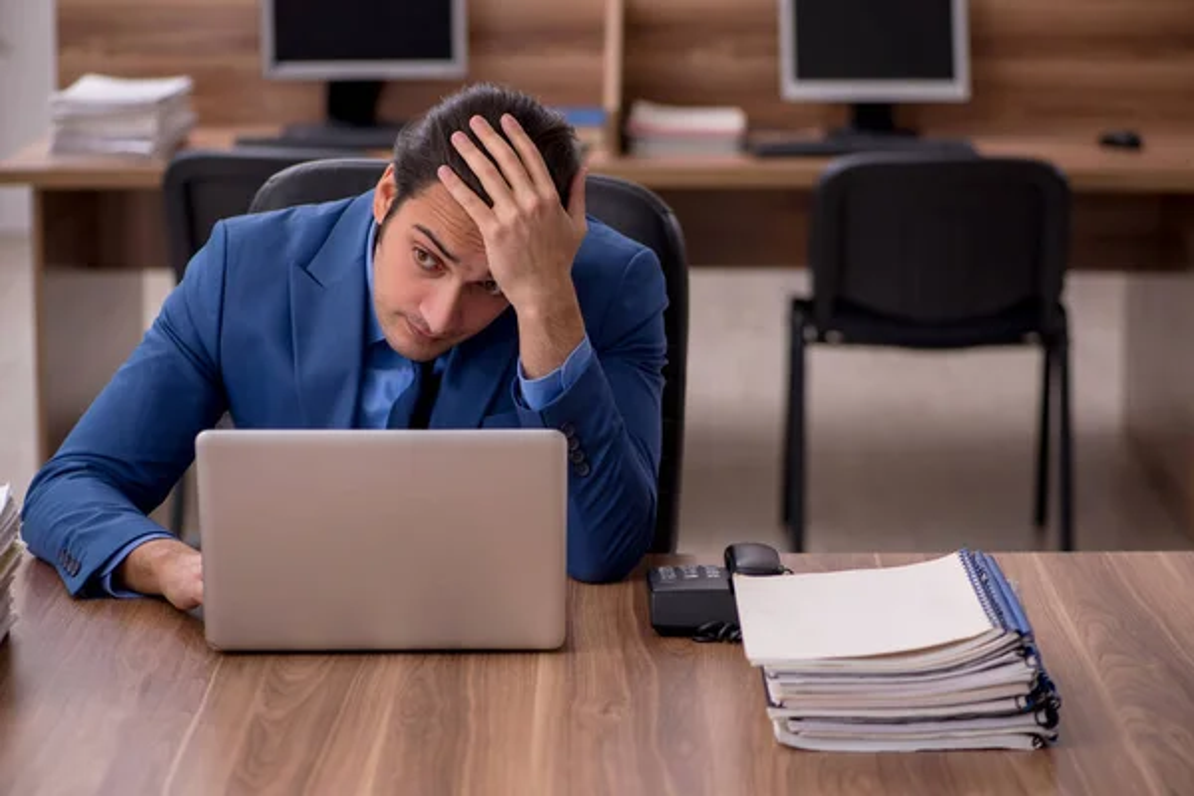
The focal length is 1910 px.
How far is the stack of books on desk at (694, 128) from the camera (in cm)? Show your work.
Edge pixels: (627, 127), (747, 127)
Physical span ≈ 24.3 cm
Apparent span = 747 − 627 = 120 px
Distance = focal length × physical span / apparent span = 1910 × 24.3 / 120 = 386.8 cm
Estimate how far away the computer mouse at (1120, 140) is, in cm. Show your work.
Edge pixels: (1097, 141), (1143, 141)
Physical span ≈ 9.3 cm
Apparent span = 1143 − 1097 = 46 px
Distance = focal length × physical span / apparent span = 1910 × 9.3 / 46 = 386.2 cm
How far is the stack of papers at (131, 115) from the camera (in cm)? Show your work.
Edge pixels: (51, 114), (195, 116)
Physical span ≈ 28.0 cm
Apparent span = √((195 − 51)² + (116 − 114)²) = 144 px
Distance = focal length × physical span / apparent span = 1910 × 28.0 / 144 = 371.4 cm
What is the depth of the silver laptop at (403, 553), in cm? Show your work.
Edge pixels: (201, 539), (566, 539)
Physical span ≈ 27.6 cm
Apparent span = 566 − 201 = 365 px
Distance = focal length × physical span / apparent span = 1910 × 27.6 / 365 = 144.4 cm
